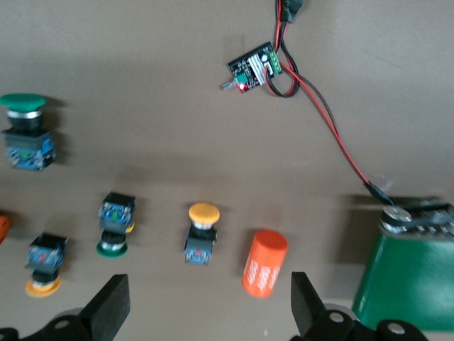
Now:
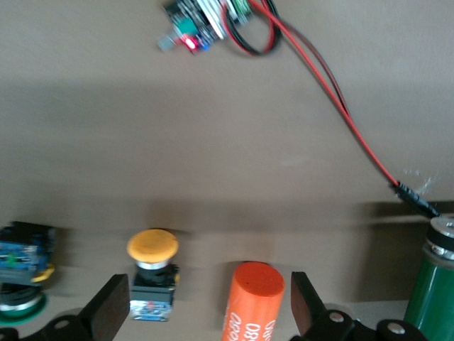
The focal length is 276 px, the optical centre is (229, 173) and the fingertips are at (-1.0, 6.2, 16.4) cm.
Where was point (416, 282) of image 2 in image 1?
[372, 247]
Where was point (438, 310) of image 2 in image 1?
[383, 266]
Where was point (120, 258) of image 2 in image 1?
[178, 222]
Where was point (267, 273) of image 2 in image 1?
[277, 236]
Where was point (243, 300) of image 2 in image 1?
[260, 252]
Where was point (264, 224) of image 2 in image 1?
[277, 204]
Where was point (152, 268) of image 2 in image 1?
[202, 229]
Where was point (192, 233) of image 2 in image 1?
[228, 207]
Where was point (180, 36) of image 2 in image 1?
[237, 83]
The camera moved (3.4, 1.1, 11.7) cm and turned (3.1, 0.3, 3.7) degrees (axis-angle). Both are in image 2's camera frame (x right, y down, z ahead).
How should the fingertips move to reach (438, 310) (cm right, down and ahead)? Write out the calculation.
In image 1: (383, 266)
Lens distortion: small
Corrected for the turn = (383, 266) rotated by (-3.1, -0.3, -3.7) degrees = (390, 272)
Disparity in x = 390 - 438 = -48 px
Pixels from centre = 390 - 229 = 161 px
Depth = (focal length × move right - pixels from centre × move ahead) / disparity = (276 × 3.4 - 161 × 11.7) / (-48) = (938.4 - 1883.7) / (-48) = -945.3 / (-48) = 19.7 cm
Right of the camera ≈ 15.1 cm
Down from the camera ≈ 9.8 cm
Offset = (right, down, depth) - fingertips = (15.1, 9.8, 19.7) - (-1.0, 6.2, 16.4) = (16.1, 3.6, 3.3) cm
Is that point where the fingertips would close? no
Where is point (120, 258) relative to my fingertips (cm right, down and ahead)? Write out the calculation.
In image 1: (178, 222)
Lens distortion: small
Corrected for the turn = (178, 222) rotated by (-3.1, -0.3, -3.7) degrees = (180, 241)
Disparity in x = 180 - 120 = 60 px
Pixels from centre = 180 - 229 = -49 px
Depth = (focal length × move right - pixels from centre × move ahead) / disparity = (276 × 3.4 - (-49) × 11.7) / 60 = (938.4 - (-573.3)) / 60 = 1511.7 / 60 = 25.2 cm
Right of the camera = (x - centre x) × depth / focal length = (120 - 229) × 25.2 / 276 = -10.0 cm
Down from the camera = (y - centre y) × depth / focal length = (258 - 173) × 25.2 / 276 = 7.8 cm
Offset = (right, down, depth) - fingertips = (-10.0, 7.8, 25.2) - (-1.0, 6.2, 16.4) = (-9.0, 1.6, 8.8) cm
Is that point where the fingertips would close? no
